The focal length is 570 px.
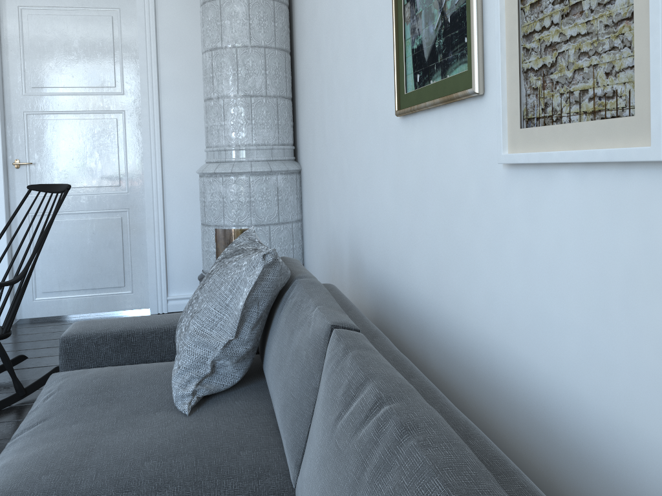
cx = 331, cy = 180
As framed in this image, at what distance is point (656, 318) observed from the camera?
78 centimetres

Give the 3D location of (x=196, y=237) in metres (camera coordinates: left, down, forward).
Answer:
(1.00, 0.42, 4.22)

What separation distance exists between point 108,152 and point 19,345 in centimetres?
140

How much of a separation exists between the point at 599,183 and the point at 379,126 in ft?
3.91

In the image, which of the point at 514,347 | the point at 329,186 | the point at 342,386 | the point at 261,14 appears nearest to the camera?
the point at 342,386

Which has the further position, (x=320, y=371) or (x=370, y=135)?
(x=370, y=135)

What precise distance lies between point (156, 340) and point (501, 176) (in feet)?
4.86

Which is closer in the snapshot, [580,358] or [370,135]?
[580,358]

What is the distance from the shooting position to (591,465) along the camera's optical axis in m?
0.93

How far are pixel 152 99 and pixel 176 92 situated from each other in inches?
6.8

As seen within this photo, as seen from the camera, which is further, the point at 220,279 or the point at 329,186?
the point at 329,186

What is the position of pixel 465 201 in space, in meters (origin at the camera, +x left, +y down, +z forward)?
(-0.32, 0.05, 1.36)

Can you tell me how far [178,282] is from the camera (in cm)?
420

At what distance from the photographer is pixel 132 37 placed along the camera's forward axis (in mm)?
4135

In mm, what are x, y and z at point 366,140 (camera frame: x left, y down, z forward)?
(-137, -155, 2215)

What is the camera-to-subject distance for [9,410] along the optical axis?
2.57 m

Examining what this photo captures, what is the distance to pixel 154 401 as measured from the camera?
1690 millimetres

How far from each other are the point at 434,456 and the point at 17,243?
13.3ft

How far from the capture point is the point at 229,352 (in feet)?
5.46

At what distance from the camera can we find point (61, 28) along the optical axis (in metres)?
4.04

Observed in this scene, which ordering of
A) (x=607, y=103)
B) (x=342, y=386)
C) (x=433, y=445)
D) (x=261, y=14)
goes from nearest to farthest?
1. (x=433, y=445)
2. (x=607, y=103)
3. (x=342, y=386)
4. (x=261, y=14)

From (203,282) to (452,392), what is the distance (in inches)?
33.0

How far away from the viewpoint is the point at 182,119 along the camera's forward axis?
4173 millimetres
